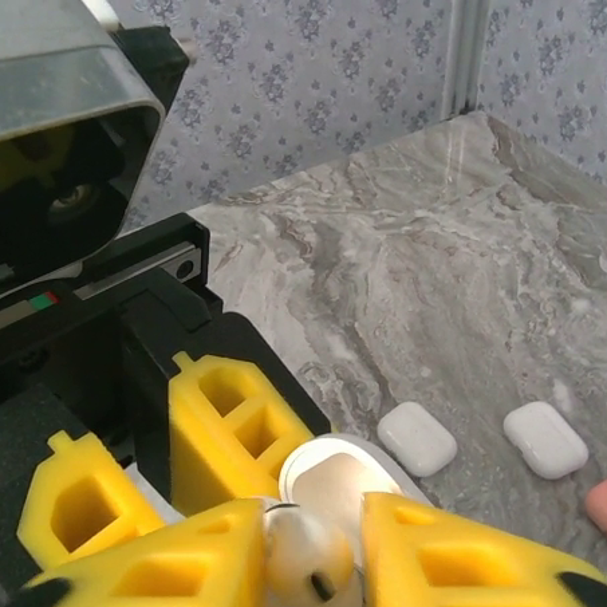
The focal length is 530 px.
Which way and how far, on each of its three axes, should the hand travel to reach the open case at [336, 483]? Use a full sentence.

Relative to the gripper's fingertips, the open case at [336, 483] is positioned 4 millimeters right, 2 millimeters up and 7 millimeters forward.

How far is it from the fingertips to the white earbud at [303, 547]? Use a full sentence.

The gap between the jaw tips and the white earbud at [303, 547] is about 13 millimeters.

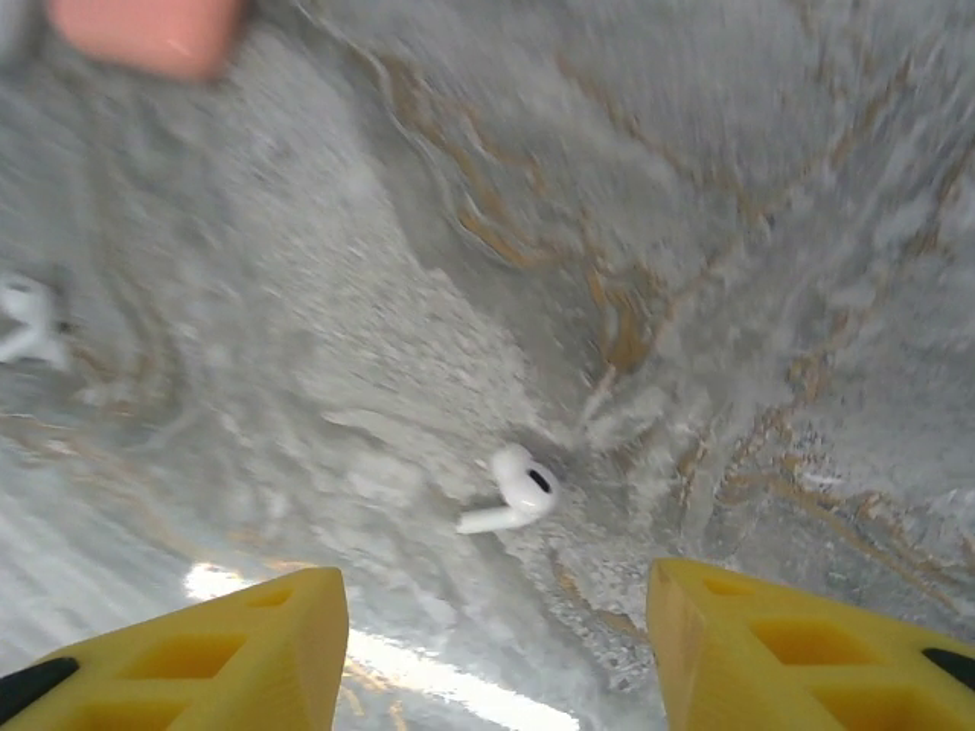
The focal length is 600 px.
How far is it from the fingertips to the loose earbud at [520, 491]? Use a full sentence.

The gap between the jaw tips and the loose earbud at [520, 491] is about 69 millimeters.

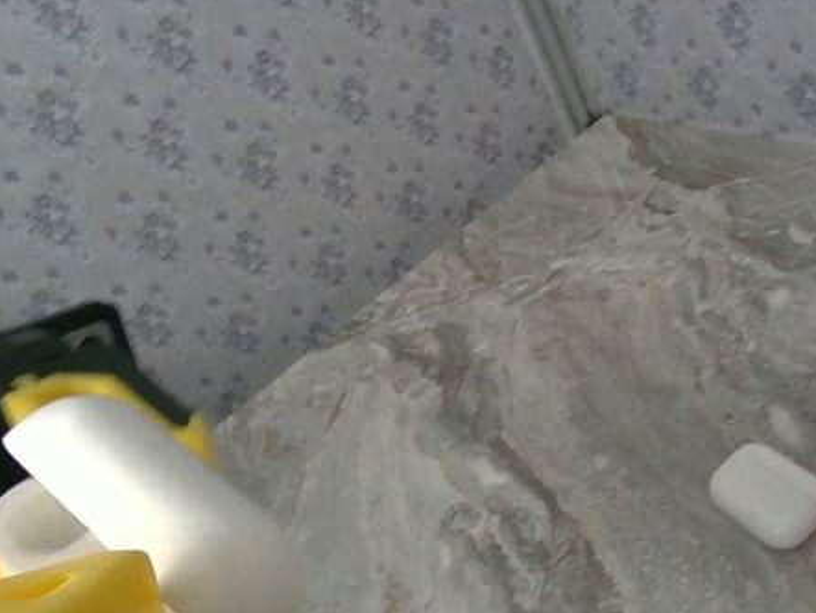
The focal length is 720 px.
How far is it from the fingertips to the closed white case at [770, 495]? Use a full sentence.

The gap between the jaw tips and the closed white case at [770, 495] is about 319 millimeters.

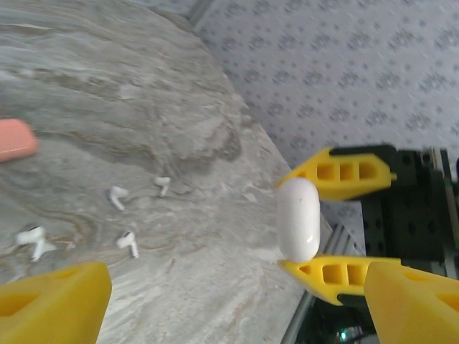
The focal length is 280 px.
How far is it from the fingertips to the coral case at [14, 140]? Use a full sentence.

The gap between the jaw tips and the coral case at [14, 140] is about 305 millimeters.

